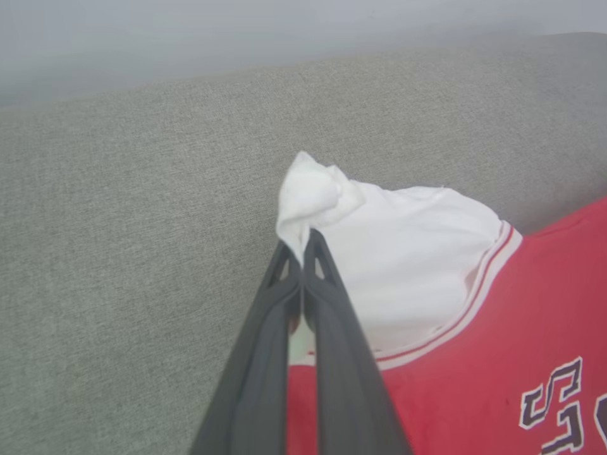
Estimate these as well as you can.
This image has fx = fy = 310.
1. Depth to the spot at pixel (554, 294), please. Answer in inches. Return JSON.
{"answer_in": 8.6}
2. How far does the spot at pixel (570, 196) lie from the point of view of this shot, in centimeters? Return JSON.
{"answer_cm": 27.8}
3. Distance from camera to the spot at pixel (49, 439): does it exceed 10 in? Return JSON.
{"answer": false}
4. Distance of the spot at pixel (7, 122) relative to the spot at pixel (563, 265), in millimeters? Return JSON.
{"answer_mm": 445}
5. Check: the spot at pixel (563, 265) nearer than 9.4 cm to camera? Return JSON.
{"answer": false}
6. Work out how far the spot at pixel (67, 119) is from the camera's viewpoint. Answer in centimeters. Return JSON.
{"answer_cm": 24.3}
